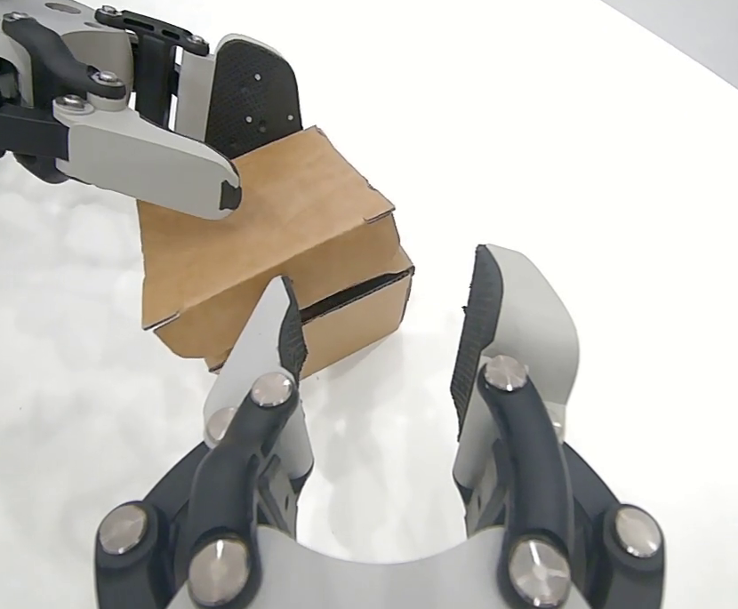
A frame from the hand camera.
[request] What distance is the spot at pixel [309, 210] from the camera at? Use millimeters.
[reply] Roughly 154 millimeters from the viewpoint.
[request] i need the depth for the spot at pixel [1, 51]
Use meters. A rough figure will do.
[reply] 0.12 meters, roughly.
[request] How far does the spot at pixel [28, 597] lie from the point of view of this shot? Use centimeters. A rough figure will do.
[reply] About 21 centimeters.
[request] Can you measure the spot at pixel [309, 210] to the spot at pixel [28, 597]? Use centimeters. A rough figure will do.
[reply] The distance is about 22 centimeters.
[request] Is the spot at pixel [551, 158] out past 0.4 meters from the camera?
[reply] no
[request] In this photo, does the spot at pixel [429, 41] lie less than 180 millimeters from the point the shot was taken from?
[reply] no
